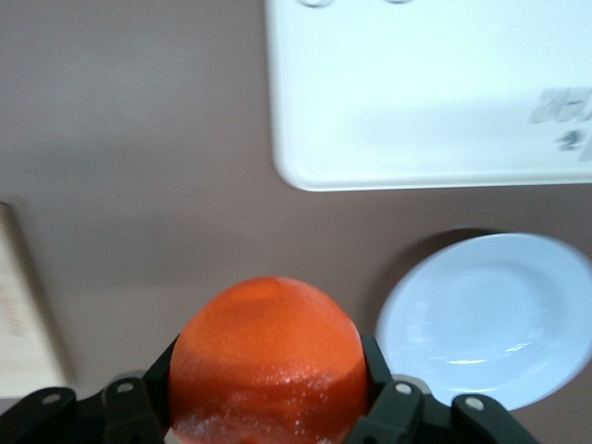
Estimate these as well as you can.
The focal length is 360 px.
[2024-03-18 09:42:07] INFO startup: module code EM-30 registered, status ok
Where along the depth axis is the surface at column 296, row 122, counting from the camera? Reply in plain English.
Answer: 0.328 m or so.
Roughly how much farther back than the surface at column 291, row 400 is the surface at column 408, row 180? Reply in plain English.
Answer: It's 0.236 m farther away.
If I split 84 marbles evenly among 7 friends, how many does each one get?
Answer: Each friend gets 12 marbles.
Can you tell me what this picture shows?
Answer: A round orange object sits between the black jaws of a gripper, above a grey-brown surface with a white plate, a white tray and part of a beige object at the left edge.
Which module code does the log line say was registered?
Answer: EM-30
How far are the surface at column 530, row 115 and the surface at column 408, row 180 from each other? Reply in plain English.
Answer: Roughly 0.121 m in a straight line.
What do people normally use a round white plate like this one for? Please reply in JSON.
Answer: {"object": "plate", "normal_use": "serving or holding food"}
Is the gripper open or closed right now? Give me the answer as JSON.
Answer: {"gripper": "partly open, with its jaws apart on either side of a round orange object"}
